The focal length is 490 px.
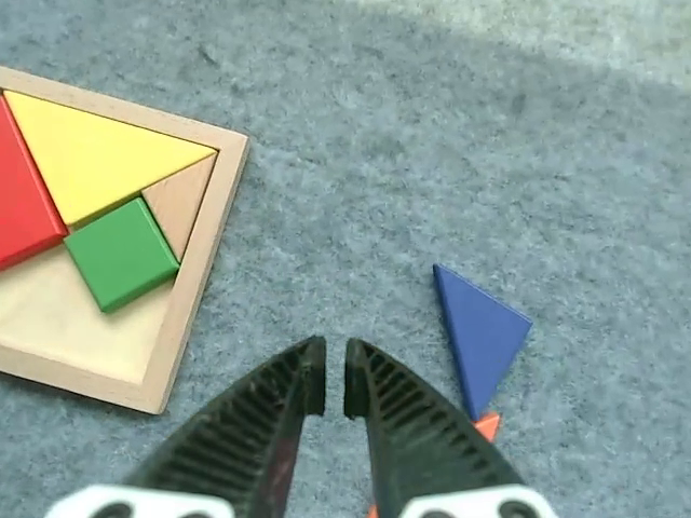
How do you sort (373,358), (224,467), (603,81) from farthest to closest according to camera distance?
(603,81), (373,358), (224,467)

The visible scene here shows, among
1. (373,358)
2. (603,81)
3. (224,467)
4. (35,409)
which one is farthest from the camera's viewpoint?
(603,81)

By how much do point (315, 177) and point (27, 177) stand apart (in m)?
0.119

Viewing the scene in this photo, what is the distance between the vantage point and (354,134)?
0.222 meters

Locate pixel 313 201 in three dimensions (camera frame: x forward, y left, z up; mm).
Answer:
(216, 20, 26)

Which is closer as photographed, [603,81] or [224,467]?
[224,467]

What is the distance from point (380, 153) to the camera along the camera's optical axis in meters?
0.221

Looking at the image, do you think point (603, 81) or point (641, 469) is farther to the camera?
point (603, 81)

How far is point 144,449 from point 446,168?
0.174m

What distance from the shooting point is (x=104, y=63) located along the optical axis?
0.732 feet

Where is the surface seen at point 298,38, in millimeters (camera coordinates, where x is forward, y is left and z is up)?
(229, 28, 104)

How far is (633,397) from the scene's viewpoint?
0.207m

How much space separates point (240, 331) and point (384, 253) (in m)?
0.071

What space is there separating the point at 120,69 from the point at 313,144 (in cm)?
9.5

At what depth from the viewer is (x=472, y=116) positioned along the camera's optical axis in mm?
225

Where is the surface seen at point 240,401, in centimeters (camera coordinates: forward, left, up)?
(10.0, 2.4, -2.9)

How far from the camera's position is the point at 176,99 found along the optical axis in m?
0.222

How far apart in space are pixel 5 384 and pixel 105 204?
3.31 inches

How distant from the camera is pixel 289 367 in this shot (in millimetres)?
113

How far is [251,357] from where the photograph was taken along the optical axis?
20.5cm

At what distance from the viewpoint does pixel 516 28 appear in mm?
234

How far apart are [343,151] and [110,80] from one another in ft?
0.363

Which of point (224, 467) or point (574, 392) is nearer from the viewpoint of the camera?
point (224, 467)
